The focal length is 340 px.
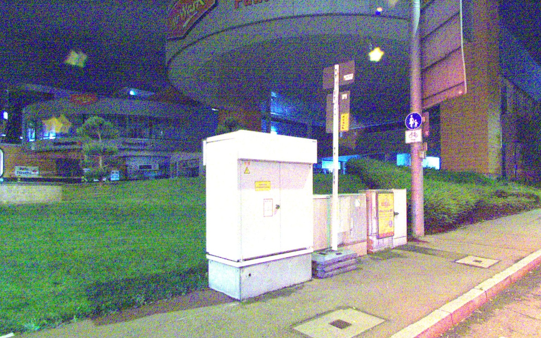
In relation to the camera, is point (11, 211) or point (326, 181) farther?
point (326, 181)

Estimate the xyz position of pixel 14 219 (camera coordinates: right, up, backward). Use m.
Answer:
(-4.11, -0.78, -5.51)

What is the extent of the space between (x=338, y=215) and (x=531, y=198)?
18.6 meters

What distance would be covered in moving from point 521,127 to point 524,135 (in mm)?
1516

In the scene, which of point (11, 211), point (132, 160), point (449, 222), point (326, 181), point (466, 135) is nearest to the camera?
point (11, 211)

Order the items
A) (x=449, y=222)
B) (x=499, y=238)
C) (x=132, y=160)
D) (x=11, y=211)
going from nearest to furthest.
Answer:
1. (x=11, y=211)
2. (x=499, y=238)
3. (x=449, y=222)
4. (x=132, y=160)

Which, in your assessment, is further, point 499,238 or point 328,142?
point 328,142

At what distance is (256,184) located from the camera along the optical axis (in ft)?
13.3

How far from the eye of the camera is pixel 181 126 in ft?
170

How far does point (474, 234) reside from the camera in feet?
27.1

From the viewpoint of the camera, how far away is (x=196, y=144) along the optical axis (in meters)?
53.4

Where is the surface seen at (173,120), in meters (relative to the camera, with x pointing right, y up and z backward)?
(-17.18, 8.31, -60.74)

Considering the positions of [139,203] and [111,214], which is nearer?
[111,214]

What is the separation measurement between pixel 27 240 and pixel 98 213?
1.68m

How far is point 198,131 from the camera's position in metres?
53.8

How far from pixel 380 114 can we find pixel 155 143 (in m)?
33.4

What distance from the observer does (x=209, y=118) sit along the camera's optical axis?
55255 mm

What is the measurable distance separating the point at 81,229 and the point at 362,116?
49.9m

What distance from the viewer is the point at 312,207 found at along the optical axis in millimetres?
4841

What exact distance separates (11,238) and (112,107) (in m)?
48.2

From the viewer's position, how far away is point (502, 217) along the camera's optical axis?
487 inches

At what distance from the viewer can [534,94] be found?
39.5 m

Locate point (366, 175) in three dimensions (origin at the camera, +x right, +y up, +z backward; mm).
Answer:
(4208, -297, -14704)
